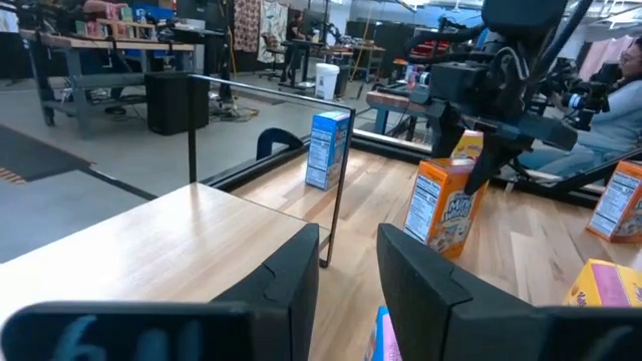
Along the approach direction, how far is the yellow cereal box at column 607, row 286 past the fingertips? Report lengths in inches. Just the number. Answer: 2.5
Is the orange cereal box at column 442, row 210 rightward of where the gripper currently is? Answer: yes
What's the distance from my viewpoint to the orange cereal box at column 442, row 210? Report lengths in inches. Just the number. Answer: 14.6
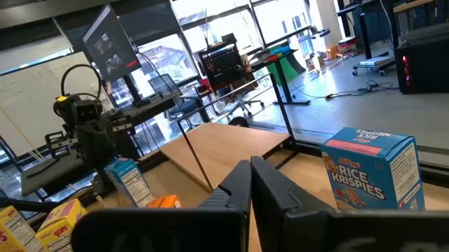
Along the approach direction, how far is the yellow box at column 53, row 234 past the fingertips? Report lengths in inches. Just the number. Answer: 5.8
Is the yellow box at column 53, row 234 rightward of where the gripper currently is? Answer: no
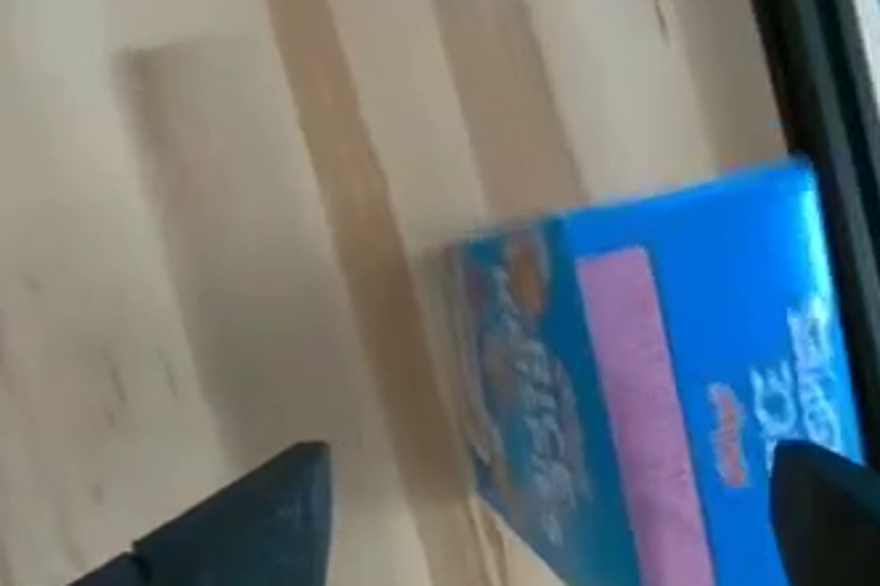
Along the approach direction, how far is the blue cereal box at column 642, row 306 past the fingertips? Report lengths in inches. Just the number. Answer: 0.9
Is the blue cereal box rightward of where the gripper currently is? Answer: yes
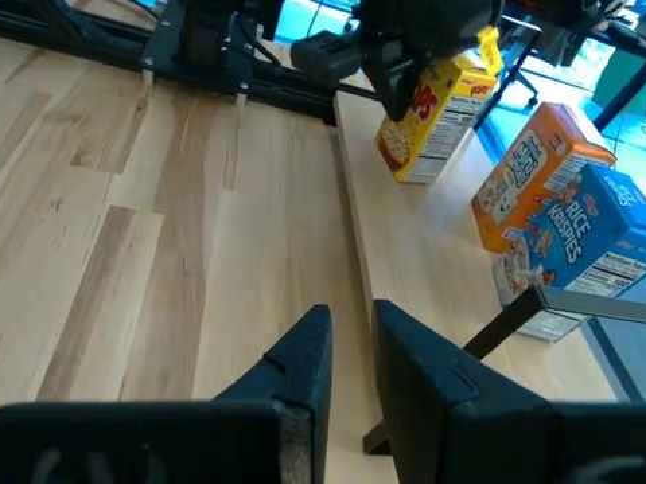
Along the approach direction, how far is the blue cereal box at column 598, row 239 past the fingertips? Report lengths in inches. Just the number. Answer: 6.8
Is the blue cereal box at column 598, row 239 rightward of where the gripper currently is? Answer: yes
